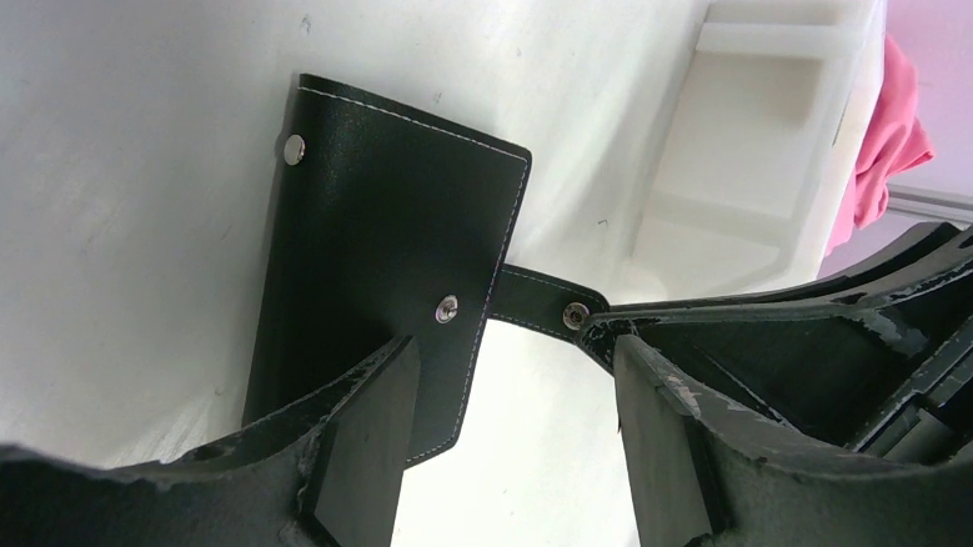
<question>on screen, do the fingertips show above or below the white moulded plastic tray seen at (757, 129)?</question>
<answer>below</answer>
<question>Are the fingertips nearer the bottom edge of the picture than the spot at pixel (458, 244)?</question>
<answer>yes</answer>
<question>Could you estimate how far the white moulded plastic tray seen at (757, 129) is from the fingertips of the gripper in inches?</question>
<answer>7.3</answer>
